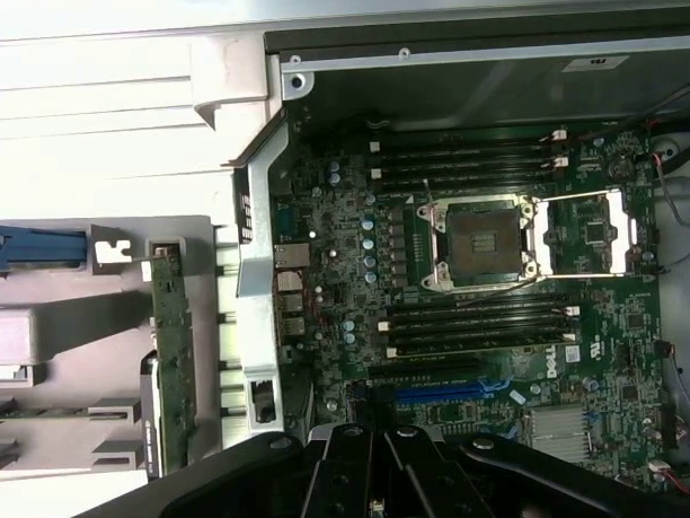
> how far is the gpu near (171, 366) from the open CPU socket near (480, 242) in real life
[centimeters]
24.8 centimeters.
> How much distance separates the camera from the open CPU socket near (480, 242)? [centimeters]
35.1 centimeters.
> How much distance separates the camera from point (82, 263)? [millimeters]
325 millimeters.
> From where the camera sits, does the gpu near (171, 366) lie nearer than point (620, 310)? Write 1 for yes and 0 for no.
1
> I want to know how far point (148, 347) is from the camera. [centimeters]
36.4 centimeters.
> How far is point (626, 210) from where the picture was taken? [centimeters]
30.5 centimeters.
